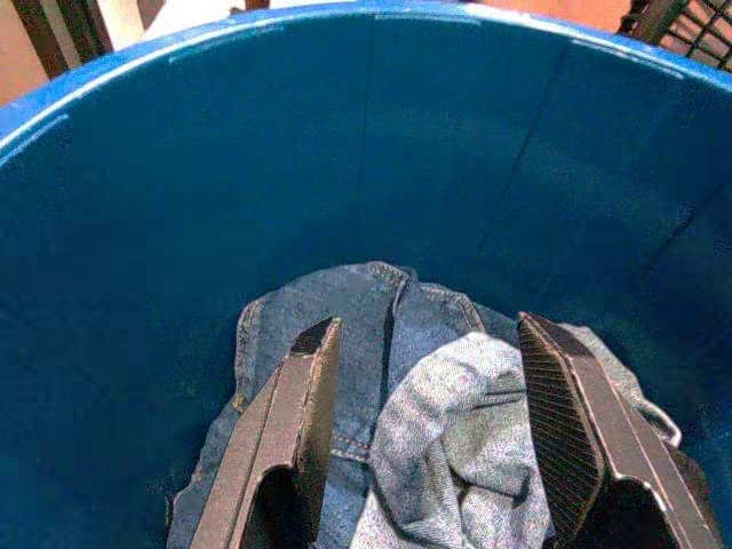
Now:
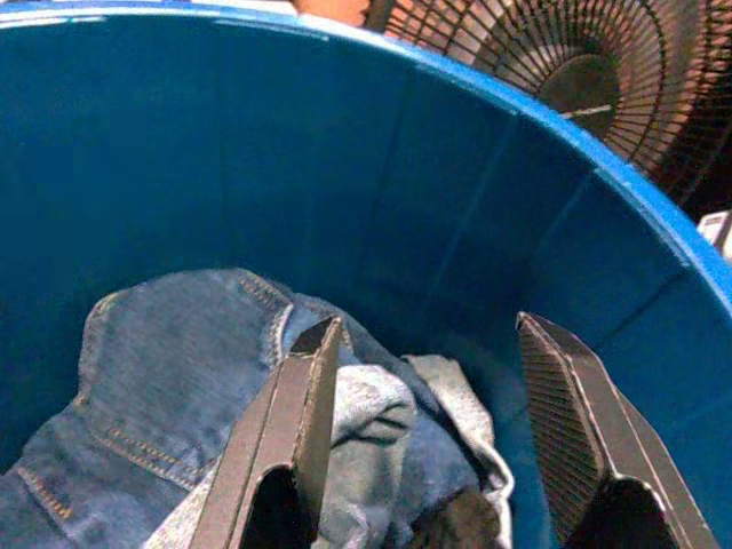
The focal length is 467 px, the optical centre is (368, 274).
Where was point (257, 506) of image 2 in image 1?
on the gripper
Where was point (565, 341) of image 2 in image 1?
on the gripper
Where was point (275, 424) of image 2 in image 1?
on the gripper
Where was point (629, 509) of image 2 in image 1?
on the gripper
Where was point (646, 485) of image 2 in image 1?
on the gripper
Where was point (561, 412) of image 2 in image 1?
on the gripper
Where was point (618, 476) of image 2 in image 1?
on the gripper
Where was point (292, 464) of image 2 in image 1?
on the gripper
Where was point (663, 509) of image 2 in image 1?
on the gripper
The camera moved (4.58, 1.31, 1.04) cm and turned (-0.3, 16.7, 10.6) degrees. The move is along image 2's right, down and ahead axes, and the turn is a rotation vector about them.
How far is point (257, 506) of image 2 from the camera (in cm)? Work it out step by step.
In image 1: it moves with the camera, so can't triangulate
Depth: about 6.4 cm
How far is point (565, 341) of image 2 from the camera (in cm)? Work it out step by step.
In image 1: it moves with the camera, so can't triangulate
Depth: about 9.4 cm
